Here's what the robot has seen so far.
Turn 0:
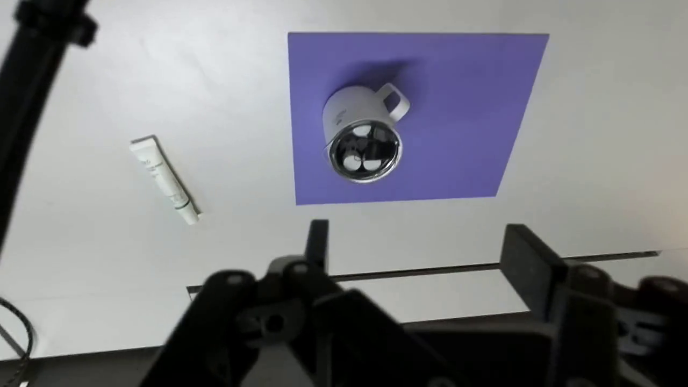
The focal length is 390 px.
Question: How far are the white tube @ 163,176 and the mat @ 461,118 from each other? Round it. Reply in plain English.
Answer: Going straight from the white tube @ 163,176 to the mat @ 461,118 covers 42 centimeters.

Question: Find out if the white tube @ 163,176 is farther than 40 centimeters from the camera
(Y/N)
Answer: Y

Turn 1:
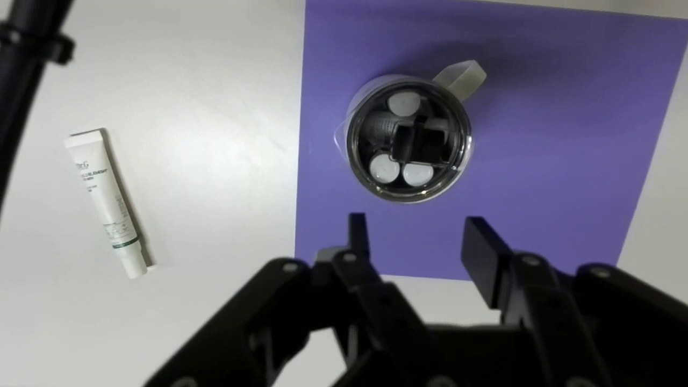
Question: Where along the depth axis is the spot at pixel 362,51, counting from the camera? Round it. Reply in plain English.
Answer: From where the picture was taken, the spot at pixel 362,51 is about 34 centimeters away.

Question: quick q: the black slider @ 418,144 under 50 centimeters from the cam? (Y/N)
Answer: Y

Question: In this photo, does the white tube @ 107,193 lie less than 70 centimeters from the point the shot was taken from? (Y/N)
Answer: Y

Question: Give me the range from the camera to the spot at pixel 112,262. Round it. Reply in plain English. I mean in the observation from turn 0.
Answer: Along the camera's viewing axis, the spot at pixel 112,262 is 64 centimeters out.

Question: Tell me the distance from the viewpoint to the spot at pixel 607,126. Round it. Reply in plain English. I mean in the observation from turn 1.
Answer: Seen from the camera, the spot at pixel 607,126 lies at a depth of 36 centimeters.

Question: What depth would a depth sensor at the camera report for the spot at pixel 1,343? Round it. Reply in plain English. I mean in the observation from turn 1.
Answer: The spot at pixel 1,343 sits 44 centimeters from the camera.

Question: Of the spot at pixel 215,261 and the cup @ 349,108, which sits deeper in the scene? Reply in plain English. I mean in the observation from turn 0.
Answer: Given the spot at pixel 215,261 and the cup @ 349,108, the farther one from the lens is the spot at pixel 215,261.

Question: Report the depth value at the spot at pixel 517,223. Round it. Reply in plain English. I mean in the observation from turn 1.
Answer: The spot at pixel 517,223 lies at roughly 39 centimeters from the camera.

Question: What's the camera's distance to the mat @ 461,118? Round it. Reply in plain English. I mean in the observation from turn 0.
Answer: Along the camera's viewing axis, the mat @ 461,118 is 55 centimeters out.

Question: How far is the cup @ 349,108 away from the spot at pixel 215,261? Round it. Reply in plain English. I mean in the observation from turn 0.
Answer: The Euclidean distance from the cup @ 349,108 to the spot at pixel 215,261 measures 38 centimeters.

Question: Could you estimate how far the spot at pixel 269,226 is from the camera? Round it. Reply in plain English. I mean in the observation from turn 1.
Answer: The spot at pixel 269,226 lies at roughly 39 centimeters from the camera.

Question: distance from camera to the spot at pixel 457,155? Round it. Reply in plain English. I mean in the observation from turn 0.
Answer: Looking through the camera, the spot at pixel 457,155 is about 59 centimeters away.

